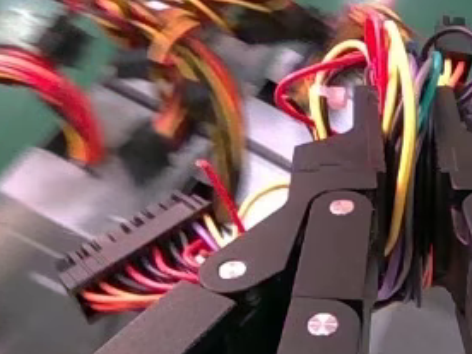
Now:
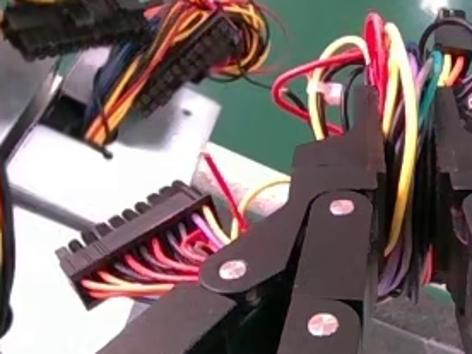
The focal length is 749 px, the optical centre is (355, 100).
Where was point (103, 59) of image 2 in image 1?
[299, 57]
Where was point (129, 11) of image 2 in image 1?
[315, 19]
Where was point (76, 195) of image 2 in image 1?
[281, 144]
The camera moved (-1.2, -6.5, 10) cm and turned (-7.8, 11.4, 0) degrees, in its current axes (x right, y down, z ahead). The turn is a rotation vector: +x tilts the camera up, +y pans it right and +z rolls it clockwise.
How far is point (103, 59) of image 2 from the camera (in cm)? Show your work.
Match in image 1: (299, 57)
Lens distortion: small
Corrected for the turn = (299, 57) rotated by (7.8, -11.4, 0) degrees = (142, -51)
Disparity in y = -51 − 59 = -110 px
Pixels from centre = -51 − 100 = -151 px
Depth = (focal length × move down − pixels from centre × move ahead) / disparity = (749 × (-6.5) − (-151) × 10) / (-110) = (-4868.5 − (-1510)) / (-110) = -3358.5 / (-110) = 30.5 cm
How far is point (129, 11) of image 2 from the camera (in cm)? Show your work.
Match in image 1: (315, 19)
Lens distortion: small
Corrected for the turn = (315, 19) rotated by (7.8, -11.4, 0) degrees = (159, -91)
Disparity in y = -91 − 11 = -102 px
Pixels from centre = -91 − 100 = -191 px
Depth = (focal length × move down − pixels from centre × move ahead) / disparity = (749 × (-6.5) − (-191) × 10) / (-102) = (-4868.5 − (-1910)) / (-102) = -2958.5 / (-102) = 29.0 cm
